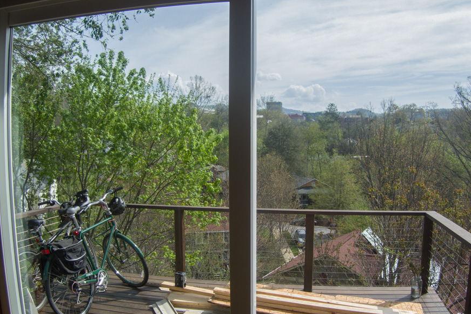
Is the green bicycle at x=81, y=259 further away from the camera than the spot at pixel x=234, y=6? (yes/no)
Yes
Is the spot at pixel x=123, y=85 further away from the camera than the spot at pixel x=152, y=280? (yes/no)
No
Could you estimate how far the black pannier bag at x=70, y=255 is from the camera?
3.40 metres from the camera.
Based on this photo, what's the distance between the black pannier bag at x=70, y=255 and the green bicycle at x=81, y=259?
Straight line: 0.21 metres.
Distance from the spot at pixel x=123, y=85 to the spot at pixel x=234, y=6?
Looks like 1.33 metres.
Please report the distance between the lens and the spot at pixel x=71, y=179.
About 3.04 metres.
